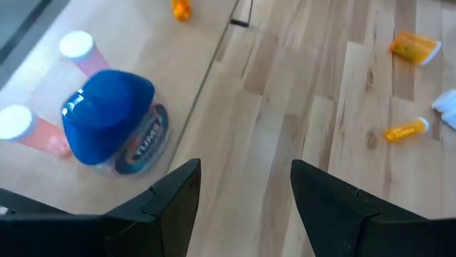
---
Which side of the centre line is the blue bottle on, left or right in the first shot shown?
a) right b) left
b
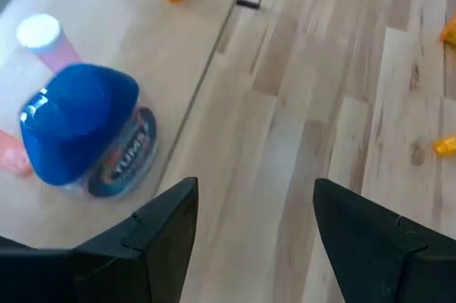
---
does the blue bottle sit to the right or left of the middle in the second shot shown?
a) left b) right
a
